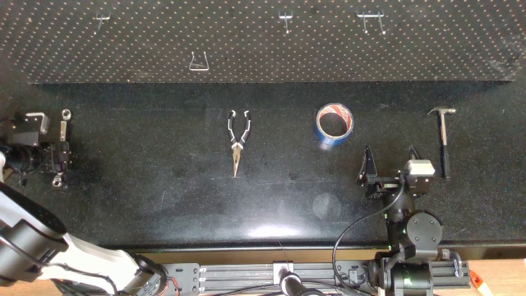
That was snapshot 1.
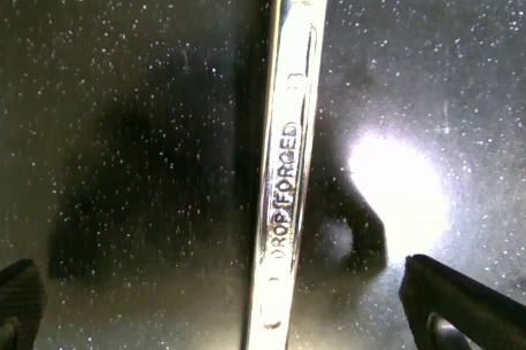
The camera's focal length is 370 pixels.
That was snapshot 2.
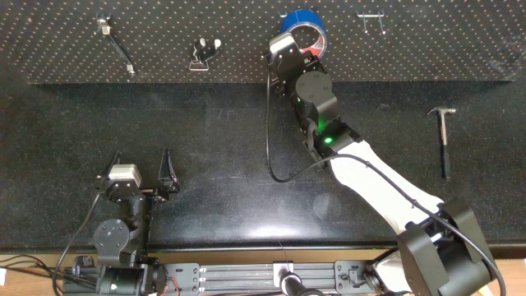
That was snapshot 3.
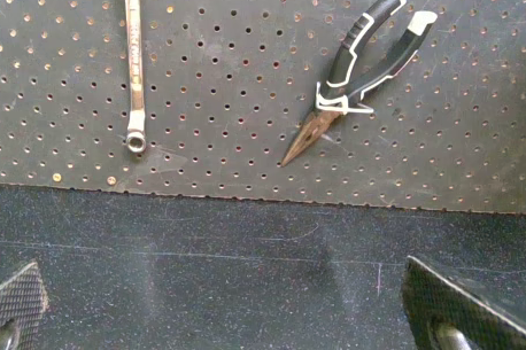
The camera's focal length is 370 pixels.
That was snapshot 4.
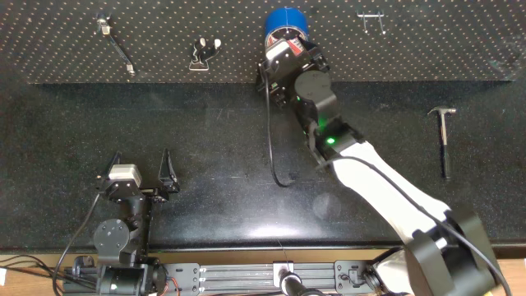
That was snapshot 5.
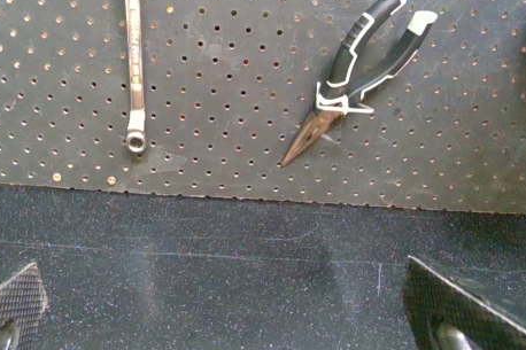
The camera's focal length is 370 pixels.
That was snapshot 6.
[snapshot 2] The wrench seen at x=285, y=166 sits 3 cm from the gripper's fingertips.
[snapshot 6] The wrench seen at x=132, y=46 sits 24 cm from the gripper's fingertips.
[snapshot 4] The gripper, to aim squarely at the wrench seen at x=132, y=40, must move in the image up.
